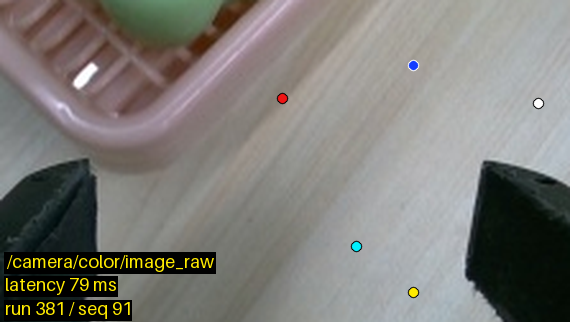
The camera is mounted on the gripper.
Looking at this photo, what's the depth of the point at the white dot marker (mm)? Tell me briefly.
About 180 mm from the camera.
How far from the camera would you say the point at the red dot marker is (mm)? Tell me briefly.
About 167 mm from the camera.
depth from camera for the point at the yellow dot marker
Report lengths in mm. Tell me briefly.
The point at the yellow dot marker sits about 165 mm away.
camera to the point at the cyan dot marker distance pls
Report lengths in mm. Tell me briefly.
About 164 mm from the camera.
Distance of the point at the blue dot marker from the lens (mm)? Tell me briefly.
It's roughly 175 mm from the lens.
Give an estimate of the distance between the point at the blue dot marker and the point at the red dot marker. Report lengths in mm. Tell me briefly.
Roughly 42 mm in a straight line.
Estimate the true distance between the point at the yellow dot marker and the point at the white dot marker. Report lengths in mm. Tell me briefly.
Roughly 71 mm in a straight line.
